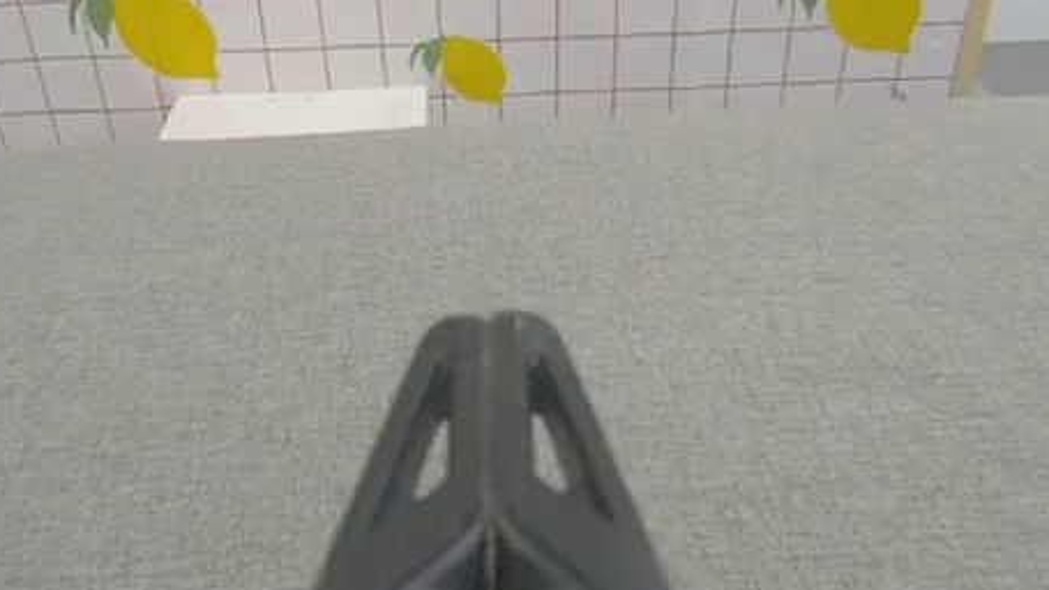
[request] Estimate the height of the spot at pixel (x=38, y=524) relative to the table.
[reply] 0.000 m
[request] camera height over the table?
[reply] 0.211 m
